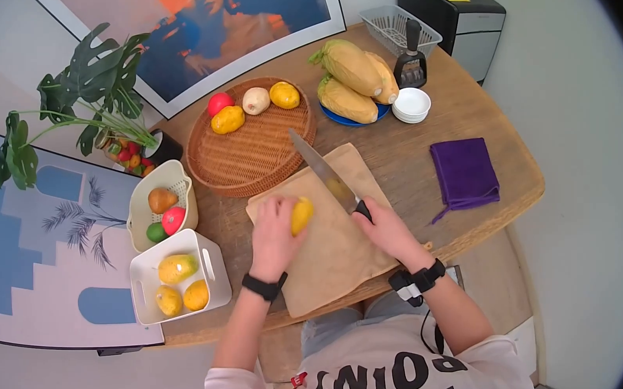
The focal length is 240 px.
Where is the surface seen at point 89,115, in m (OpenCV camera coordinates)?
(-0.615, -0.240, 0.435)

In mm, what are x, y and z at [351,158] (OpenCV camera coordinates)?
(85, -76, 506)

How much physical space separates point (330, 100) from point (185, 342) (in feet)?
2.178

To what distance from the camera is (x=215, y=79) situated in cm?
72.1

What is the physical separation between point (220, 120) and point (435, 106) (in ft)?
1.810

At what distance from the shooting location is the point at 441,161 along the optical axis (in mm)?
465

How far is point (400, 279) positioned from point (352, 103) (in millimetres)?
357

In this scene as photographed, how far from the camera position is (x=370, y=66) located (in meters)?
0.425

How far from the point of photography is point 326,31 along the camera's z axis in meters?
0.680

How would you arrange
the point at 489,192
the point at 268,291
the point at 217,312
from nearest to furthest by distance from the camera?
the point at 268,291 < the point at 489,192 < the point at 217,312

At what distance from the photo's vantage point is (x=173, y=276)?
45.2 cm

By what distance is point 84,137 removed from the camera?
1.458 feet

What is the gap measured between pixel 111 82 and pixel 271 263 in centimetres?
42.1

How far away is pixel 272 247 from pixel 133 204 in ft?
1.471

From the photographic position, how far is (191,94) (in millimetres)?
718

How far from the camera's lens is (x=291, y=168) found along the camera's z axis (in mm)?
527

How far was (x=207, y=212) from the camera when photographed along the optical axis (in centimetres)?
56.3

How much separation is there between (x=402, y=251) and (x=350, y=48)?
0.398 meters

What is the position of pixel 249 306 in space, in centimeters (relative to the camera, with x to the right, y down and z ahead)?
(-9.4, 17.4, 33.9)

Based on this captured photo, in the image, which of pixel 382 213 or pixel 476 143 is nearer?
pixel 382 213

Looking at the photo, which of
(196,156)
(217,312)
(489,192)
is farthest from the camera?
(196,156)

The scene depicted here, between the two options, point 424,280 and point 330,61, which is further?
point 330,61

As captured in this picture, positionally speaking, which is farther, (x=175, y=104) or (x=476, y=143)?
(x=175, y=104)
